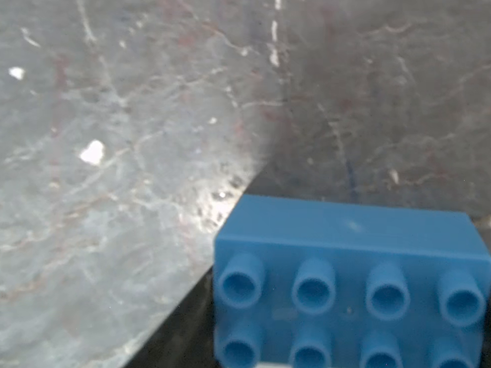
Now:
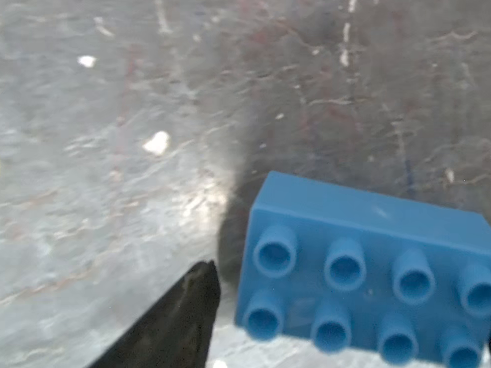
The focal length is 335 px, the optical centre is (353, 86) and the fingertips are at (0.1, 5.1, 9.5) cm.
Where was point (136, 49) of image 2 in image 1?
[64, 58]
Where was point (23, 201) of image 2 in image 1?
out of view
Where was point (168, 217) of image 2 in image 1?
[110, 227]
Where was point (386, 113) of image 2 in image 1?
[323, 114]
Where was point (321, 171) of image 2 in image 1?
[260, 176]
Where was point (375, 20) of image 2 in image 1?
[304, 16]
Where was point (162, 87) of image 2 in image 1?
[92, 95]
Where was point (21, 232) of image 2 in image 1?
out of view
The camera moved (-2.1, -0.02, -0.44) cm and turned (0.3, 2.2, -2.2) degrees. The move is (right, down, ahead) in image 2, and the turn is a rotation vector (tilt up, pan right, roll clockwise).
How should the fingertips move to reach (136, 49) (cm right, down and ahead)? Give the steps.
Same point in image 1: (64, 58)
Lens distortion: small
Without the rotation = (64, 58) rotated by (-0.3, -2.2, 2.2) degrees = (42, 47)
Parallax in x = 42 - 136 = -94 px
Pixels from centre = 42 - 353 = -311 px
Depth = (focal length · move right - pixels from centre · move ahead) / parallax = (335 · (-2.1) - (-311) · (-0.44)) / (-94) = (-703.5 - 136.84) / (-94) = -840.34 / (-94) = 8.9 cm
Right of the camera = (x - centre x) · depth / focal length = (136 - 353) · 8.9 / 335 = -5.8 cm
Down from the camera = (y - centre y) · depth / focal length = (49 - 86) · 8.9 / 335 = -1.0 cm
From the fingertips = (right, down, depth) - fingertips = (-5.8, -1.0, 8.9) - (0.1, 5.1, 9.5) = (-5.9, -6.1, -0.6) cm
Between the fingers? no
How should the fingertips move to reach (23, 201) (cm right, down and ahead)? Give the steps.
Same point in image 1: out of view, so can't triangulate
Estimated depth ≈ 9.6 cm
Right of the camera ≈ -9.5 cm
Down from the camera ≈ 3.1 cm
From the fingertips = (right, down, depth) - fingertips = (-9.5, 3.1, 9.6) - (0.1, 5.1, 9.5) = (-9.6, -2.0, 0.1) cm
Between the fingers? no
